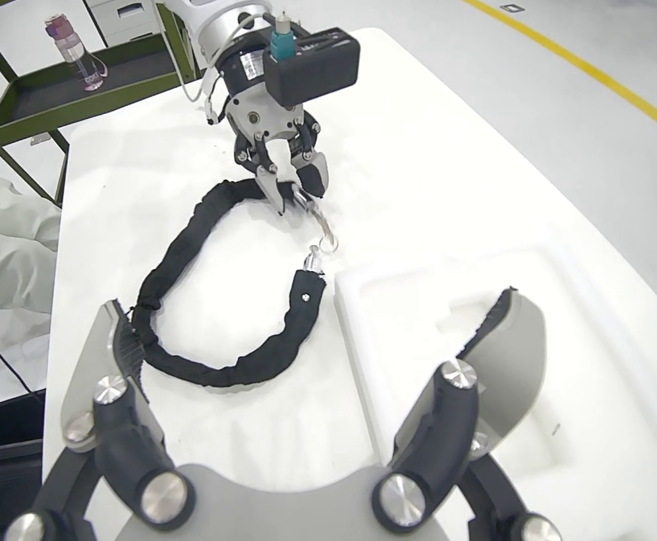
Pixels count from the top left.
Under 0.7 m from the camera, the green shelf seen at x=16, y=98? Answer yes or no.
No
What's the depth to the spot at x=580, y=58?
1.637 m
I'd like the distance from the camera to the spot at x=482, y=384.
0.085 m
